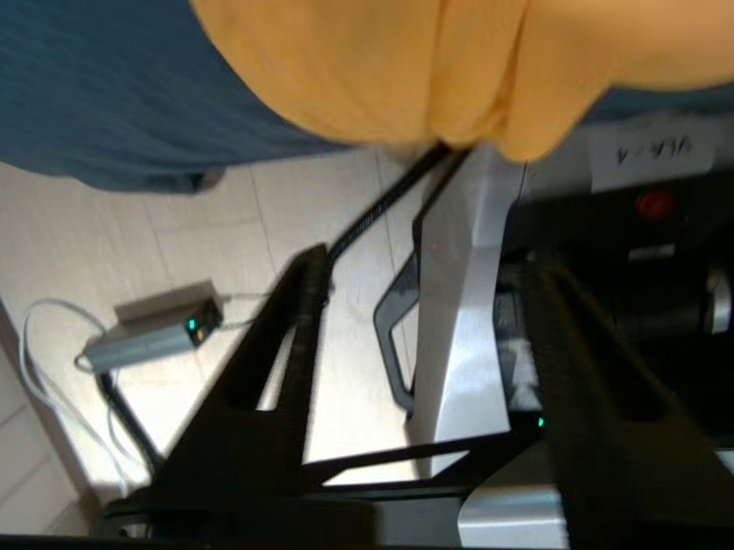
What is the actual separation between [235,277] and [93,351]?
0.278 meters

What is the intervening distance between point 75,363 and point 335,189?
62.5cm

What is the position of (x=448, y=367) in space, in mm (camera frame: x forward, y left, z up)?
(536, -89, -101)

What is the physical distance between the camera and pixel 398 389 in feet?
1.977

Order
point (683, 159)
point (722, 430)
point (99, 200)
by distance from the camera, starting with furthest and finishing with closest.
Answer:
point (99, 200), point (683, 159), point (722, 430)

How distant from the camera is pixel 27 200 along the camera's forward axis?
0.846m

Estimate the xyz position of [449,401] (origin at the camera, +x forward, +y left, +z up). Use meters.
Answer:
(0.554, -0.093, -0.142)

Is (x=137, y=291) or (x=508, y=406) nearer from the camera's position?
(x=508, y=406)

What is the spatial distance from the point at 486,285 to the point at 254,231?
44.2cm

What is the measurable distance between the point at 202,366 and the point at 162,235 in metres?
0.254

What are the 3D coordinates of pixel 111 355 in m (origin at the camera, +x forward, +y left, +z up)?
(0.857, 0.434, -0.137)

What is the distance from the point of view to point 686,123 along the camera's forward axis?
405 mm

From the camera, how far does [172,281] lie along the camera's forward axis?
0.879 metres

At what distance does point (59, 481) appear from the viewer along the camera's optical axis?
104.5cm

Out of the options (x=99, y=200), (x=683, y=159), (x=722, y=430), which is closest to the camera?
(x=722, y=430)

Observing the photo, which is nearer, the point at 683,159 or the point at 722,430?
the point at 722,430

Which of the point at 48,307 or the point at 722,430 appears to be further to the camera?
the point at 48,307

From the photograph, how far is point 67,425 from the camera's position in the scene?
106.1 cm

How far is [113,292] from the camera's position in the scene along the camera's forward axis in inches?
36.01

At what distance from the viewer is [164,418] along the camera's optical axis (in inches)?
39.52

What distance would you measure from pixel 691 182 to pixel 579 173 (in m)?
0.095

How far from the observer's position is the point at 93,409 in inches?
40.52

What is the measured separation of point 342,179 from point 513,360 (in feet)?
1.222
